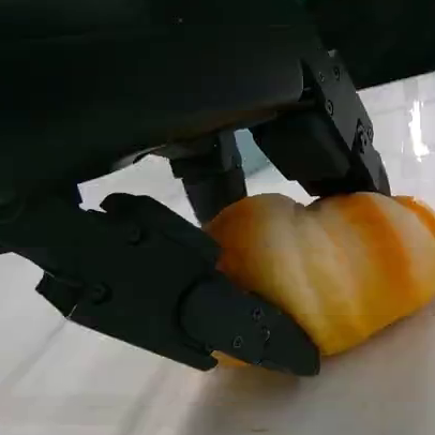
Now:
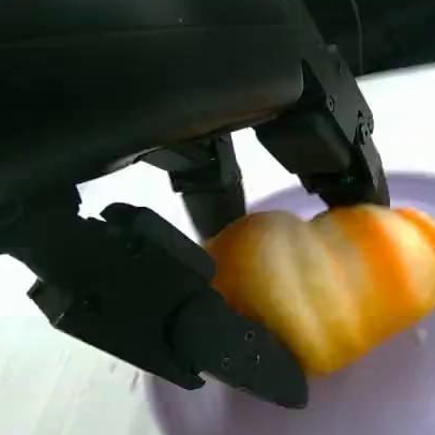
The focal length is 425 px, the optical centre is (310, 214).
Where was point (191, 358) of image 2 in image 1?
on the gripper
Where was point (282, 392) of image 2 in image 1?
on the gripper
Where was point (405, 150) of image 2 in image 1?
out of view
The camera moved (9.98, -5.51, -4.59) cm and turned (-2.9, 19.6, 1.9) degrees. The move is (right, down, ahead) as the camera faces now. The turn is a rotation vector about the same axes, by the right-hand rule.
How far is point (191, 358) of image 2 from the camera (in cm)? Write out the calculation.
In image 1: it moves with the camera, so can't triangulate
Estimated depth ≈ 9.6 cm
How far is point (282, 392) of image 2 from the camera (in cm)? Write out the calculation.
In image 1: it moves with the camera, so can't triangulate
Estimated depth ≈ 12.0 cm
